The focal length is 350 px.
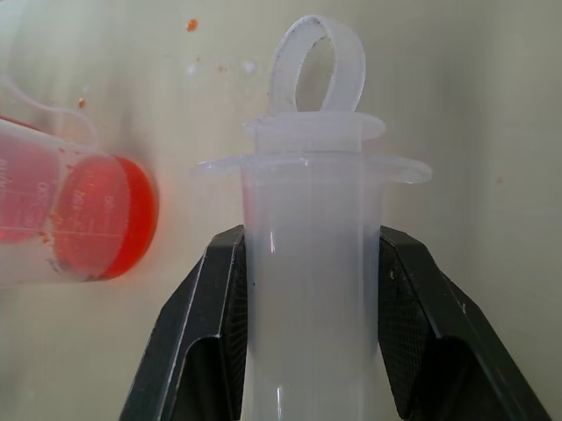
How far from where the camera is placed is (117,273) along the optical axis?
175 millimetres

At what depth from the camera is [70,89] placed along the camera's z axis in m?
0.221

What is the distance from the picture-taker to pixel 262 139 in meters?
0.081

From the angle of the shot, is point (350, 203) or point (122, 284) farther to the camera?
point (122, 284)

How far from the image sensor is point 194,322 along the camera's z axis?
2.39 inches

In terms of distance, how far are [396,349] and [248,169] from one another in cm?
5.0

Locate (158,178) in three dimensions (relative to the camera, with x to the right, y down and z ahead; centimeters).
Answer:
(-5.9, -1.5, 17.2)

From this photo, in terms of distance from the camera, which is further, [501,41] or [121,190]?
[121,190]

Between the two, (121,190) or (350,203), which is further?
(121,190)

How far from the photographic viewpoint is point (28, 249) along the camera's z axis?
14.0 cm

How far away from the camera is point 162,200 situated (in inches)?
6.66

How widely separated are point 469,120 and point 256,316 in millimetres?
81

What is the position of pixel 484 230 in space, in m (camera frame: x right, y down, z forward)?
(0.056, 0.006, 0.093)

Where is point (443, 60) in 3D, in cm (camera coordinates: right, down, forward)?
(5.0, -4.5, 10.4)

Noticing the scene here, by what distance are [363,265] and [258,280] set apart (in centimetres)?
2.4

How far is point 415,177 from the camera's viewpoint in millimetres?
100

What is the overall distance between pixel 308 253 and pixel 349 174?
0.75 inches

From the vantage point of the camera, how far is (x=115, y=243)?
0.162 metres

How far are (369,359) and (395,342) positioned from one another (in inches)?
0.47

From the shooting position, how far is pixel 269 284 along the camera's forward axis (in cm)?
7.8

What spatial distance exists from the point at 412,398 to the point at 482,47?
97mm
